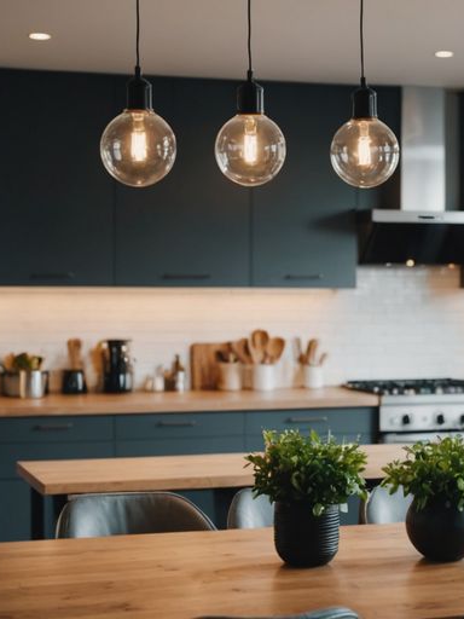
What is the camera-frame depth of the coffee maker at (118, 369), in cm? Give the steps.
Edge pixels: (115, 337), (118, 394)
Real size across the line of sight ≈ 29.0 cm
Apparent size = sqrt((118 - 115)^2 + (394 - 337)^2) = 57 px
Focal length ≈ 1230 px
Depth = focal length * real size / apparent size = 1230 * 29.0 / 57 = 625.8 cm
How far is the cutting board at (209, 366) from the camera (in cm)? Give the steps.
Edge pixels: (208, 342), (208, 390)
Real size across the line of sight ≈ 26.4 cm
Apparent size = 390 - 342 = 48 px
Depth = focal length * real size / apparent size = 1230 * 26.4 / 48 = 676.5 cm
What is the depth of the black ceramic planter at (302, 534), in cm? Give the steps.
Edge pixels: (303, 501), (303, 568)
Real size across the line of sight ≈ 16.0 cm
Apparent size = 568 - 501 = 67 px
Depth = focal length * real size / apparent size = 1230 * 16.0 / 67 = 293.7 cm
